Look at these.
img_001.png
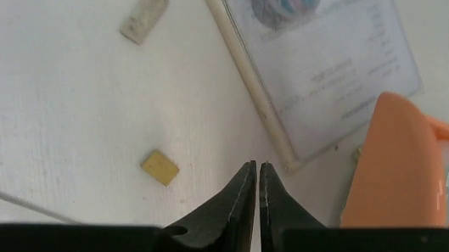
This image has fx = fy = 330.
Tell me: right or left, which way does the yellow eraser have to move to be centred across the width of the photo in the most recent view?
right
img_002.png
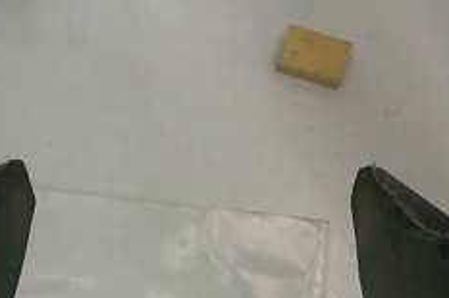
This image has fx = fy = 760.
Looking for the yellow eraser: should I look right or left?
right
